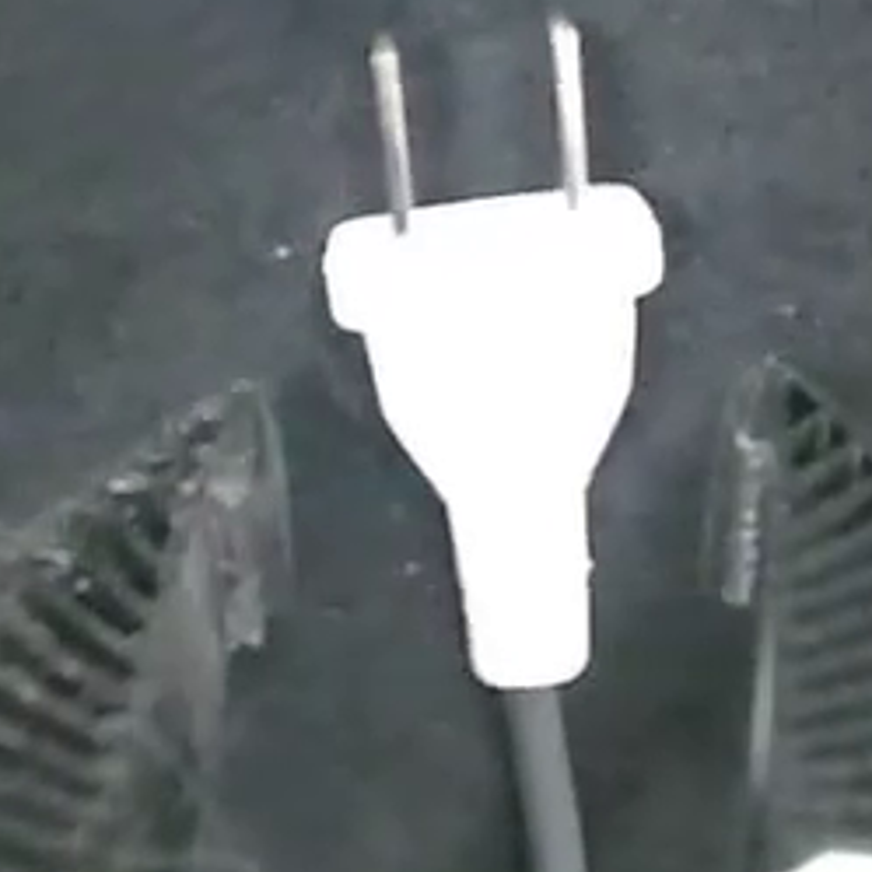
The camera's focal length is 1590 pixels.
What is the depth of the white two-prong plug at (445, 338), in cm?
12.7
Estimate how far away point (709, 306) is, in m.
0.13
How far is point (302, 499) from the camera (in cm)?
13.2
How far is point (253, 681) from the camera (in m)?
0.14
